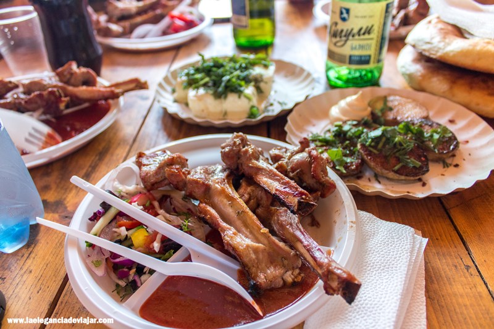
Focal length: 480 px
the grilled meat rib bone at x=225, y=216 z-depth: 12.7 in
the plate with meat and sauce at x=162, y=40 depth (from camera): 25.1 in
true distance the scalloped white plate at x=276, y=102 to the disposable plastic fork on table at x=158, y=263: 9.2 in
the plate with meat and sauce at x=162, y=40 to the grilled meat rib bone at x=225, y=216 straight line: 15.2 in
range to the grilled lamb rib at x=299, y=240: 11.6 in
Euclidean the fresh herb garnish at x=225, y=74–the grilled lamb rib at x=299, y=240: 9.4 in
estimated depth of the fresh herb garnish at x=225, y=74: 19.0 in
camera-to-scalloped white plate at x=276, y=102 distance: 19.0 in
